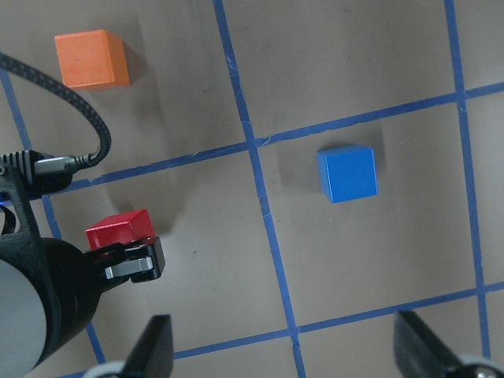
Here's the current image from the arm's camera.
[request] Was the camera aimed too far left to have the red block at (127, 227) centred?
[reply] No.
[request] From the camera's view, is it untrue that the red block at (127, 227) is not to the left of the blue block at (347, 171)?
[reply] Yes.
